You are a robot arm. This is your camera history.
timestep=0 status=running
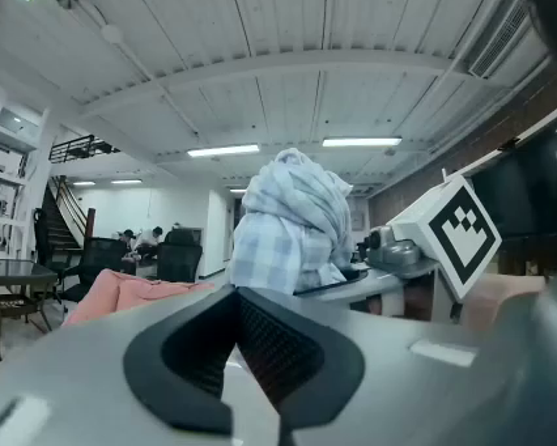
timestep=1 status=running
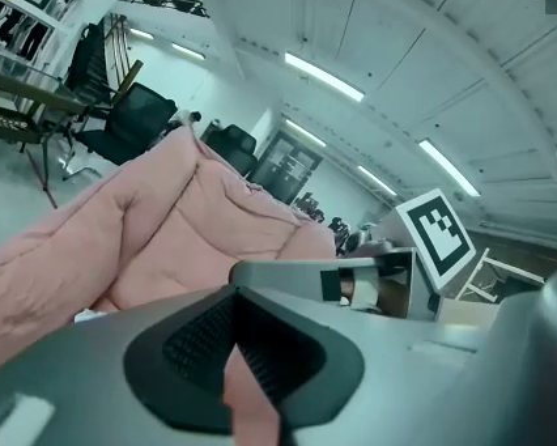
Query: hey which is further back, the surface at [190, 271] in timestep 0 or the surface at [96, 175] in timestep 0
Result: the surface at [96, 175] in timestep 0
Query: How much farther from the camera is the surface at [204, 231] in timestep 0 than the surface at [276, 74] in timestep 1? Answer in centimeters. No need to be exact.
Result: 111 cm
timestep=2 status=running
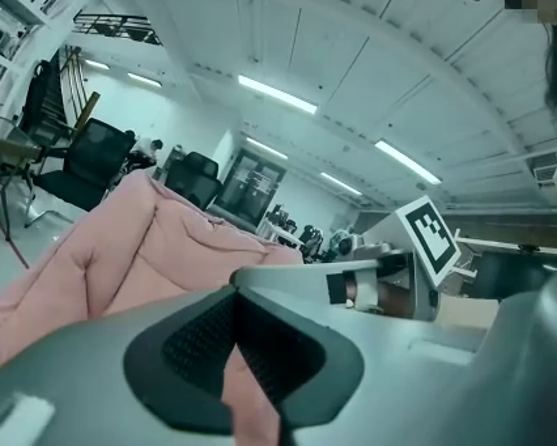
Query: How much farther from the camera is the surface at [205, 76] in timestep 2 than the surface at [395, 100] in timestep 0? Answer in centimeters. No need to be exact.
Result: 60 cm
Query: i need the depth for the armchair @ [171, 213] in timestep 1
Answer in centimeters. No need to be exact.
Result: 51 cm
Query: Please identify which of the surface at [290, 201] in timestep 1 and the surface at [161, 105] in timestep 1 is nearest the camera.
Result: the surface at [161, 105] in timestep 1
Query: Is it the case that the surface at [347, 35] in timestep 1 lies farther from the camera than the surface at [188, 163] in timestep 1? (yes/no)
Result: yes
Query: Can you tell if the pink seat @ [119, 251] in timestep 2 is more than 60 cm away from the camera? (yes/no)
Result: no
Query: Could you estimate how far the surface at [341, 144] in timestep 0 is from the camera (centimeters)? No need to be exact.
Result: 303 cm
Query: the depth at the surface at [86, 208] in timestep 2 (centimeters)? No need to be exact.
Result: 93 cm
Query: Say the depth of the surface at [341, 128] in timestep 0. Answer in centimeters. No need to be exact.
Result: 320 cm
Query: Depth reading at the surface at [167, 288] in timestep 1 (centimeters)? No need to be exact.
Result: 47 cm
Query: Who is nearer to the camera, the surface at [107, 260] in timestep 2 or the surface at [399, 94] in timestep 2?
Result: the surface at [107, 260] in timestep 2
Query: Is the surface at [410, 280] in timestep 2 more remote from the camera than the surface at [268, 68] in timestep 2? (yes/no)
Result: no
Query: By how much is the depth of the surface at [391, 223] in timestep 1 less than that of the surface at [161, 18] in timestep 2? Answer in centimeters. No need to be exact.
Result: 144 cm
